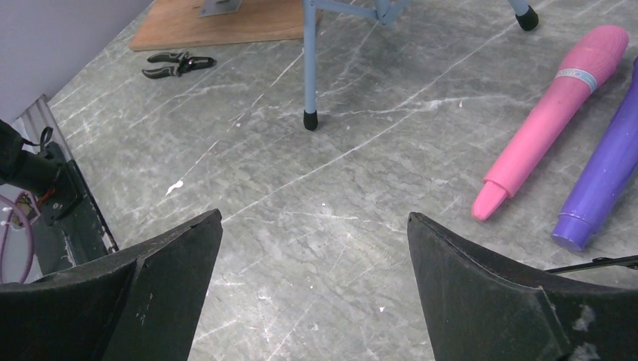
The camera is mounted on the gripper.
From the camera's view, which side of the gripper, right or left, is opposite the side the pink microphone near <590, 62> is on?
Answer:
left
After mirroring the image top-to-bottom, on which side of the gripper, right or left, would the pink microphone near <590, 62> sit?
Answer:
right
